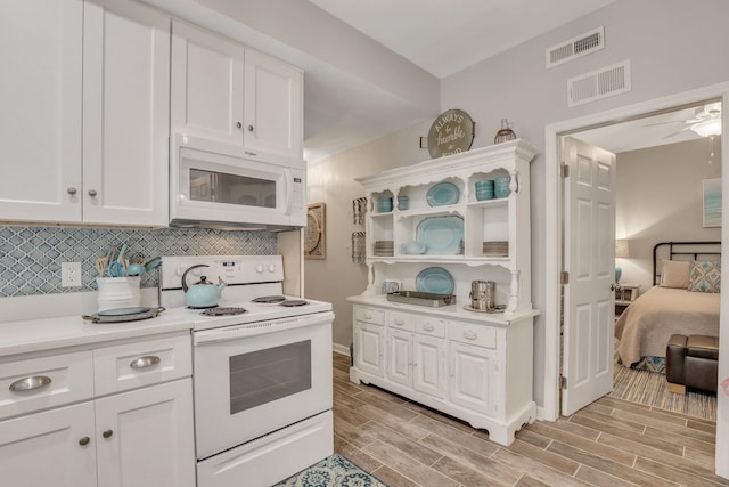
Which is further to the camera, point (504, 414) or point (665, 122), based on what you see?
point (665, 122)

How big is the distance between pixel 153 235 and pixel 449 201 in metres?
2.25

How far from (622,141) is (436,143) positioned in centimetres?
315

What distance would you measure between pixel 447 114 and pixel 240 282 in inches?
92.0

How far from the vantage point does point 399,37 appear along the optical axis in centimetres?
274

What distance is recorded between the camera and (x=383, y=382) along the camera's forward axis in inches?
123

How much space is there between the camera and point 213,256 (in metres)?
2.29

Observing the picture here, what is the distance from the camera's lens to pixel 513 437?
94.0 inches

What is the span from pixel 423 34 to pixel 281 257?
2000 mm

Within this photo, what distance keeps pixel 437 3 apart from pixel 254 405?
272 centimetres

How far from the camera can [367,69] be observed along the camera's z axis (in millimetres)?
2709

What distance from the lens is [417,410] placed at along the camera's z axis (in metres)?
2.85

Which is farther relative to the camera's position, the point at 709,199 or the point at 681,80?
the point at 709,199

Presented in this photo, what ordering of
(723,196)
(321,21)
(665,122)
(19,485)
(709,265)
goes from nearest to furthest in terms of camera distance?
(19,485)
(723,196)
(321,21)
(665,122)
(709,265)

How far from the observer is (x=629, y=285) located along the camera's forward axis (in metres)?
5.71

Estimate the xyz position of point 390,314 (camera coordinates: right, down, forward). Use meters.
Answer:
(0.22, 0.61, 3.06)

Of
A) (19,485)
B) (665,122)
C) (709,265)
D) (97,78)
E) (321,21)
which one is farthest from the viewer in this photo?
(709,265)

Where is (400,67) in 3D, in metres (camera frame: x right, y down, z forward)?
(0.30, -1.48, 2.99)

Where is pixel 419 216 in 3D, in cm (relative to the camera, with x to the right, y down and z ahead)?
(52, -26, 331)

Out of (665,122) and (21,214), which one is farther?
(665,122)

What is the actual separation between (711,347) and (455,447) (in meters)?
2.50

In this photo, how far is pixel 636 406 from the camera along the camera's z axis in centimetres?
290

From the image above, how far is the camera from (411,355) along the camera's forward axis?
2.90 meters
